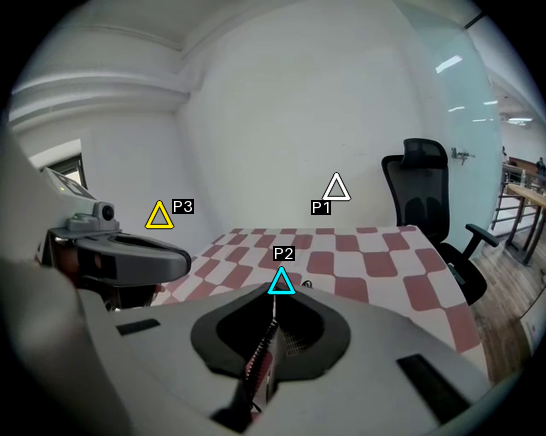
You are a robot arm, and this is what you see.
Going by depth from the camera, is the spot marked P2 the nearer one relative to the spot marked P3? Yep.
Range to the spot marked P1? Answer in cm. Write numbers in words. Eighty-seven centimetres.
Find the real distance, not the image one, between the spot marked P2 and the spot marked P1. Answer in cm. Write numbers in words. Eighty-one centimetres.
